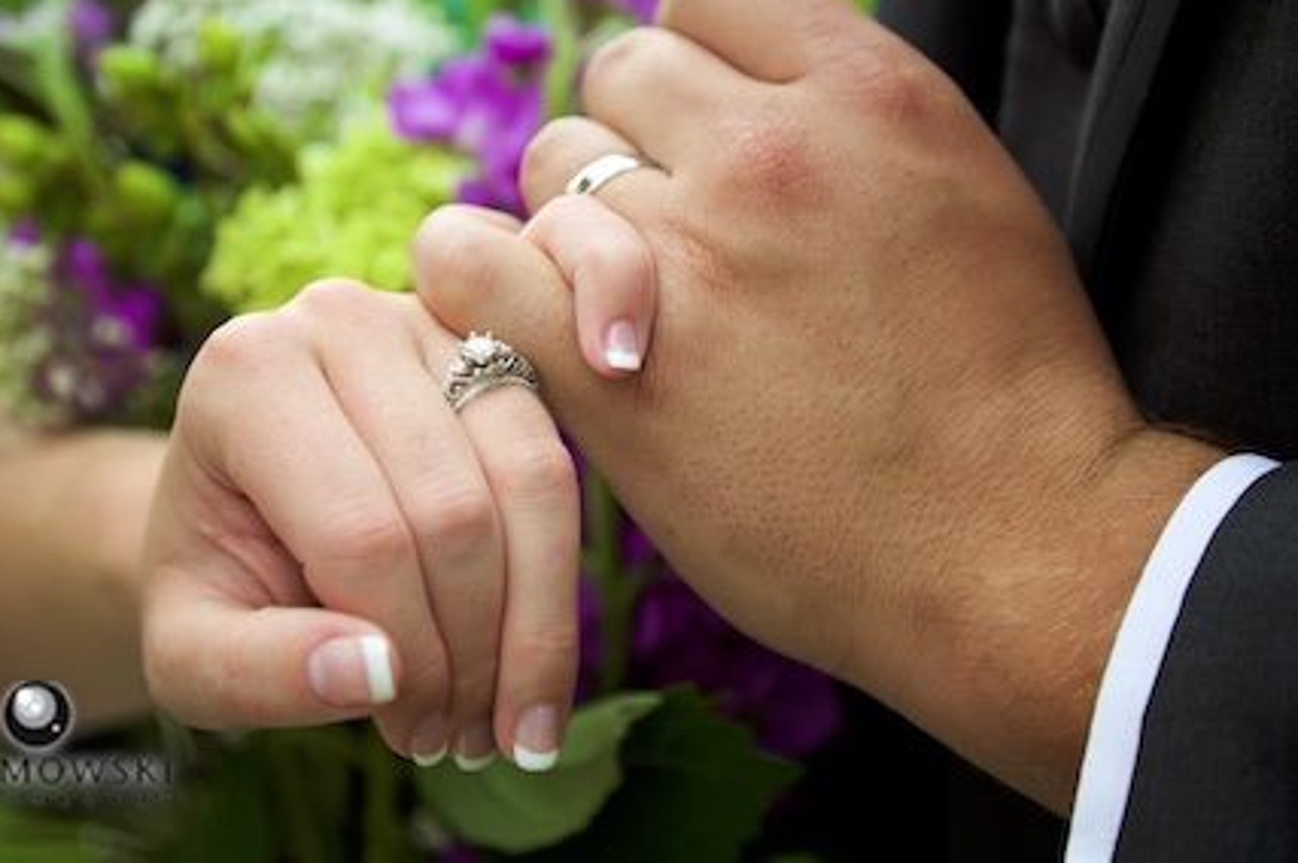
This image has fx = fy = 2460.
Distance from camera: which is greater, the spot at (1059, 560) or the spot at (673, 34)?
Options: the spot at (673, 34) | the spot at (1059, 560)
the spot at (673, 34)
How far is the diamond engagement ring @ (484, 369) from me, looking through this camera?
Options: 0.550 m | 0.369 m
0.550 m
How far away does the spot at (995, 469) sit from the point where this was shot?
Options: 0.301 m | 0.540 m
0.540 m
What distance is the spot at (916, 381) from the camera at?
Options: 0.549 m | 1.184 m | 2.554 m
0.549 m
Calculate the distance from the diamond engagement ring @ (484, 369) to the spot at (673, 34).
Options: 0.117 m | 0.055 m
0.117 m
